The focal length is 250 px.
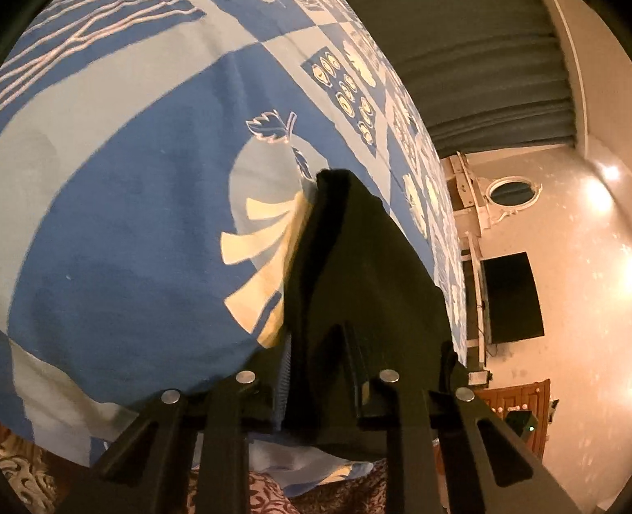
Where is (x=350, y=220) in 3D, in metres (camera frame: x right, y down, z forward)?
(0.021, -0.023, 0.155)

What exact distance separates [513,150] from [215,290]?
3.969 meters

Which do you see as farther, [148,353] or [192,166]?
[192,166]

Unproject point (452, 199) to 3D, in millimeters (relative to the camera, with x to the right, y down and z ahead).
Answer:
(1510, -647, 2445)

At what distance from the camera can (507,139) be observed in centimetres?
233.5

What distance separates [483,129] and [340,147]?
340.1 cm

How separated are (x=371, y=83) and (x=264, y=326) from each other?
0.527 m

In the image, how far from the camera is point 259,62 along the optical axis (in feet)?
0.466

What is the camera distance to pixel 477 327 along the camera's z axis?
163.8cm

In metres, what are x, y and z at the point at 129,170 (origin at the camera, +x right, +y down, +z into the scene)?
(-0.068, -0.032, 0.069)

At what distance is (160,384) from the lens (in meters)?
0.065

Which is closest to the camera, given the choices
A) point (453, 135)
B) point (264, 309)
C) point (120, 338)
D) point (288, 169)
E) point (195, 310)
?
point (120, 338)

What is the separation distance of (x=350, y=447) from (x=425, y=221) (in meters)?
0.455

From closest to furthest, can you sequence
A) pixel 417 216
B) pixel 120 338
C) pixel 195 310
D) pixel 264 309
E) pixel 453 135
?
pixel 120 338, pixel 195 310, pixel 264 309, pixel 417 216, pixel 453 135

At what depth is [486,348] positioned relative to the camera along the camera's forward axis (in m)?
1.579

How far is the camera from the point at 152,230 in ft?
0.244

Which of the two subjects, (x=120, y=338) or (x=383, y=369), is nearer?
(x=120, y=338)

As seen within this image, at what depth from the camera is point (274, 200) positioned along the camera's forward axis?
12.9 cm

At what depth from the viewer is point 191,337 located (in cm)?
7.9

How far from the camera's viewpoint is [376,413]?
0.064 m

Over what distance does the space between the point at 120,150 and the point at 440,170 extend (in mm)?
1519

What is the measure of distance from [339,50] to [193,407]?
49.5cm

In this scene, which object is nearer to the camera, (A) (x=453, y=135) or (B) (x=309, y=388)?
(B) (x=309, y=388)
